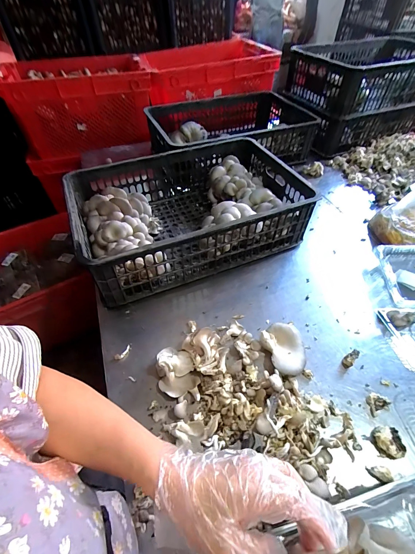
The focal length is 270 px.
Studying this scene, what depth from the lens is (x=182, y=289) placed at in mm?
689

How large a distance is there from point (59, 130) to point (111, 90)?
411mm

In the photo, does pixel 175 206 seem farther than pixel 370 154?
No

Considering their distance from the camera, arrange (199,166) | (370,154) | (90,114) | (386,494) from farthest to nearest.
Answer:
(90,114) > (370,154) > (199,166) > (386,494)

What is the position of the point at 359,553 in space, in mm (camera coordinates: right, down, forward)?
(141, 256, 248)

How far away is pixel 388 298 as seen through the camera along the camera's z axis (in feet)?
2.143

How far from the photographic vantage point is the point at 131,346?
58.8cm

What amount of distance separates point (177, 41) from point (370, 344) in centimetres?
149.5

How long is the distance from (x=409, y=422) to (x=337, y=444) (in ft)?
0.474

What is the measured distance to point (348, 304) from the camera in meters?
0.648

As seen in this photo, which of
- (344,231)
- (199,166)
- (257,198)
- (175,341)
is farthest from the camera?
(199,166)

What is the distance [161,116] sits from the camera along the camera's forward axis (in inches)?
45.50

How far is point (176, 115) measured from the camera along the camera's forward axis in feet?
3.690

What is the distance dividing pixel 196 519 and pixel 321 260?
663 mm

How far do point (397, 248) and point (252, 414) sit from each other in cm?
57.1

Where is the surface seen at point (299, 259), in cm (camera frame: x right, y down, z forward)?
(25.6, -4.8, 74.9)

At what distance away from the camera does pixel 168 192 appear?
0.989m

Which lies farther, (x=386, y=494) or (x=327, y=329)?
(x=327, y=329)

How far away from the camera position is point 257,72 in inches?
44.37

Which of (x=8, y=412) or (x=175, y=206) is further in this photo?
(x=175, y=206)

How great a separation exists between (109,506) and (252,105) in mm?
1347

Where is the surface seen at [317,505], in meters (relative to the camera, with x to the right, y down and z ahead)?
(0.099, 0.206, 0.242)

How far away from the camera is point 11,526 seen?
0.161m
